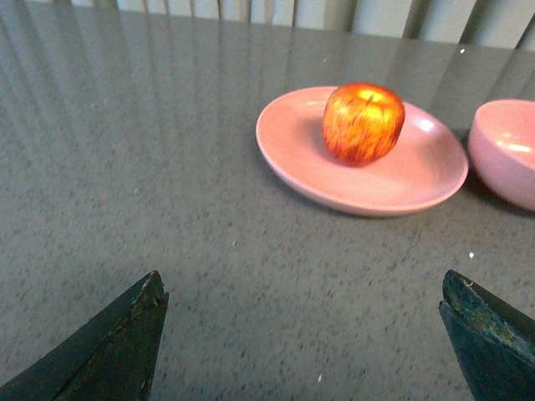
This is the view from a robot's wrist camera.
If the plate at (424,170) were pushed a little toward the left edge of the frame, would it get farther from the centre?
No
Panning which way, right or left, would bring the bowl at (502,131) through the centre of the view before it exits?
Right
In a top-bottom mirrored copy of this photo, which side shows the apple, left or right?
Right
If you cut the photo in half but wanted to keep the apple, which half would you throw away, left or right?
Left
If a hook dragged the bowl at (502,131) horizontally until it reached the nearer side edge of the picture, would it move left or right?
Right
